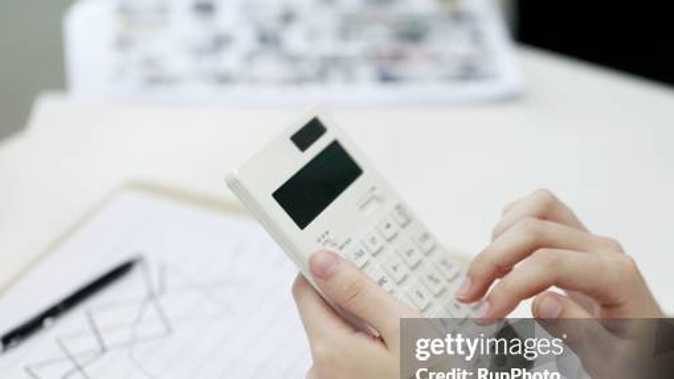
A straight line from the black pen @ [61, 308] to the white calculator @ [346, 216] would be 20 cm long.
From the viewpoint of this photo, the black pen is 89 cm away.
